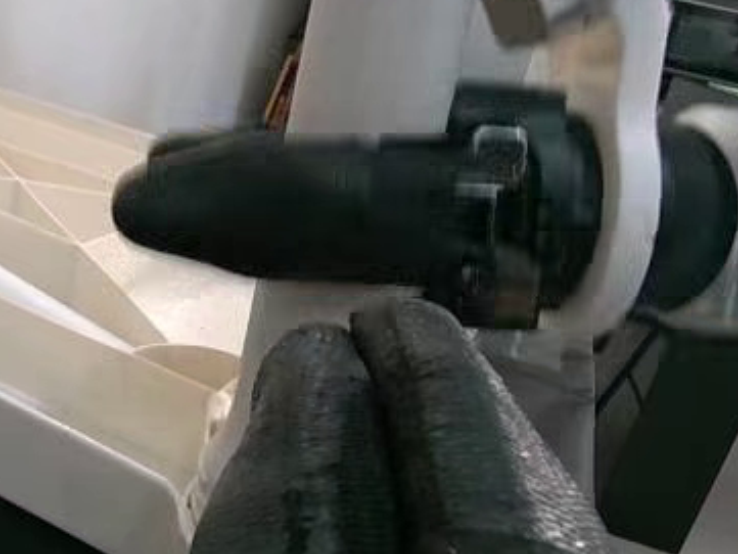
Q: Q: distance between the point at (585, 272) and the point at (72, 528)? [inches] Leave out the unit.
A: 6.3
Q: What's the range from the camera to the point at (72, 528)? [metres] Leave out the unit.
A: 0.235
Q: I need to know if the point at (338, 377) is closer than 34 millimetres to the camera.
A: No
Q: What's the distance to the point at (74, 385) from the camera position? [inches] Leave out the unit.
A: 9.5
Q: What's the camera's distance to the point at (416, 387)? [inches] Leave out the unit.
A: 2.9
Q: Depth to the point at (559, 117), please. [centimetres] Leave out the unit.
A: 20.2
